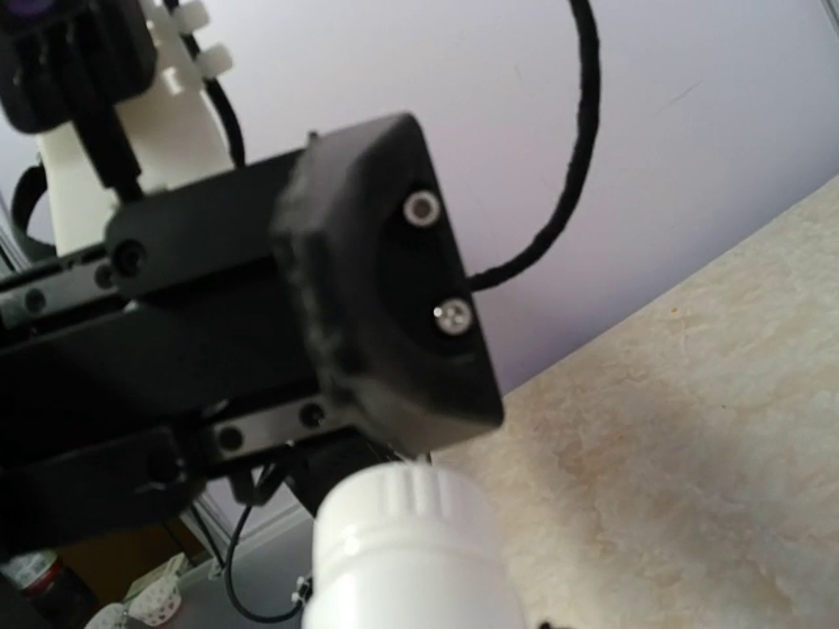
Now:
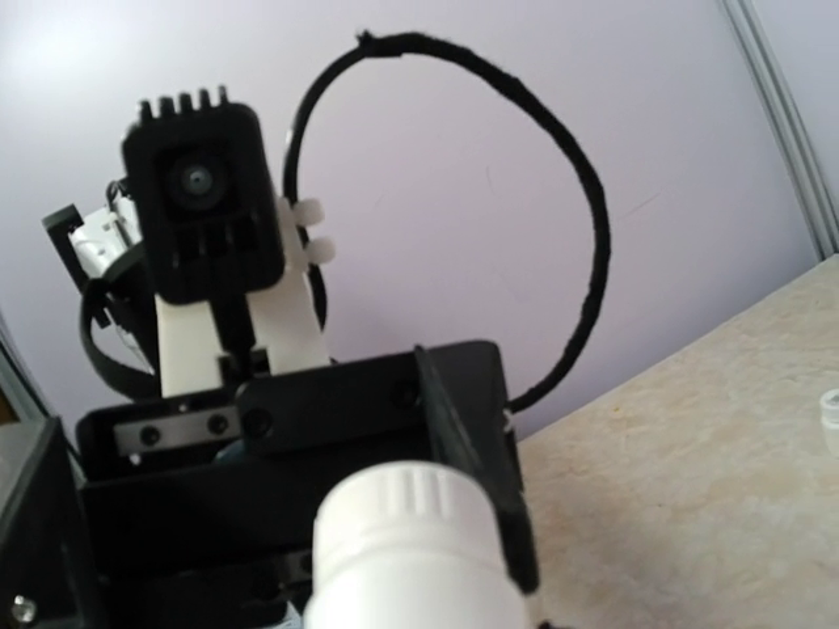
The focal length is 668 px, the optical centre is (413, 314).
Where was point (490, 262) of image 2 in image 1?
[529, 164]
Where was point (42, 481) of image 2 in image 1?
moved
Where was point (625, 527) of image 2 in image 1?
[688, 432]
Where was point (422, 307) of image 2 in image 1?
[461, 217]
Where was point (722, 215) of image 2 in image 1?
[775, 97]
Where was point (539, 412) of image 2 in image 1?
[594, 319]
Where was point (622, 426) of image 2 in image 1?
[680, 326]
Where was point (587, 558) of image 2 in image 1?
[648, 468]
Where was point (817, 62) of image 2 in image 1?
out of view
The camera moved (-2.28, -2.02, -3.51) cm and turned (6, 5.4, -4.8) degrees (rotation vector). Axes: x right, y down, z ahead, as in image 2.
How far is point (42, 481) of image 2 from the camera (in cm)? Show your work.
Same point in image 1: it moved, so can't triangulate
Depth by eye ≈ 14.0 cm
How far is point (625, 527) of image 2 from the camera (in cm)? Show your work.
Same point in image 1: (688, 432)
Lens distortion: too large to triangulate
Depth by eye ≈ 53.8 cm
